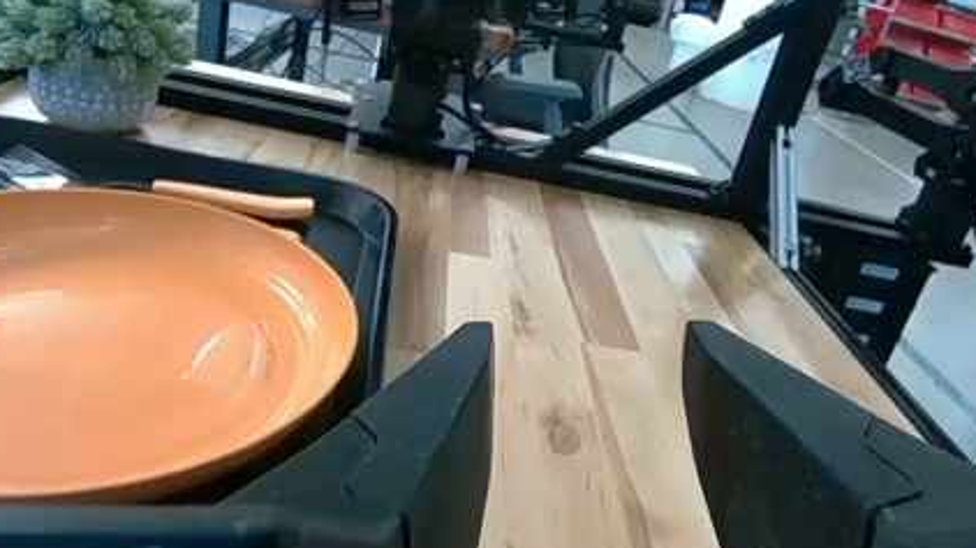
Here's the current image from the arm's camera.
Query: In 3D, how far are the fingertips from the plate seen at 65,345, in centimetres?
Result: 35.0
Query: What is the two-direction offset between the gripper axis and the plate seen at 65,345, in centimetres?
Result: 23.8 to the left and 12.3 down
